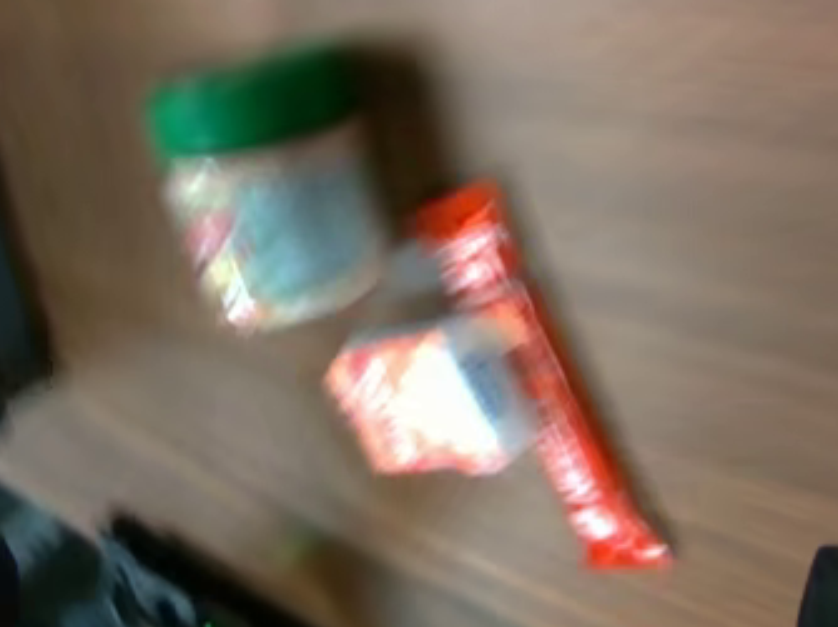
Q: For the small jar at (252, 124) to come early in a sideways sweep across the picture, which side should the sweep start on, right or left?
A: left
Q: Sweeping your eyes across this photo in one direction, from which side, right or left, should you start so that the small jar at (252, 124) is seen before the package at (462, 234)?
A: left
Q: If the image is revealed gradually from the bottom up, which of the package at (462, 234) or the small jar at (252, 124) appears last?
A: the small jar
